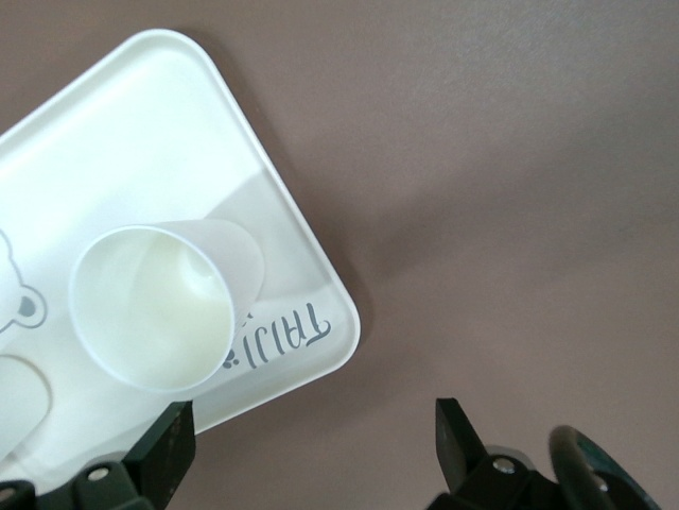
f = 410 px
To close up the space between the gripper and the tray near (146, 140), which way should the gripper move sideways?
left
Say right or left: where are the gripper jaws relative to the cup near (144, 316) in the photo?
right
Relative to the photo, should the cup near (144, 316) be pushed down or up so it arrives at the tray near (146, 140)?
up
